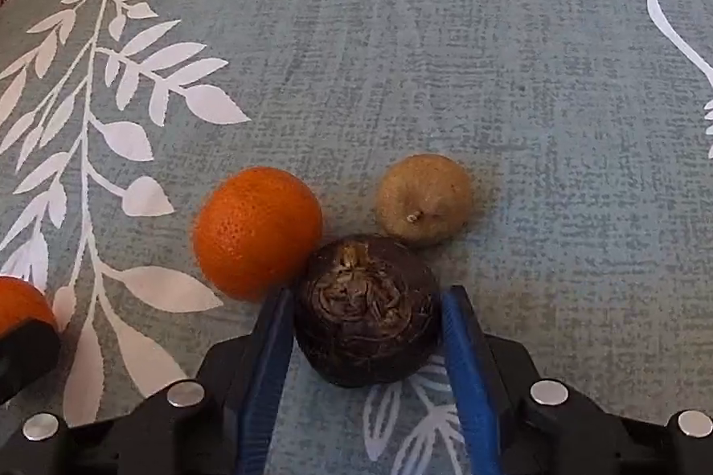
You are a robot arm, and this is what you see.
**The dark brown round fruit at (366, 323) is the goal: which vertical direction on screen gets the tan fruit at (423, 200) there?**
Down

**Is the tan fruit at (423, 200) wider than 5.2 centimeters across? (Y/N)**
N

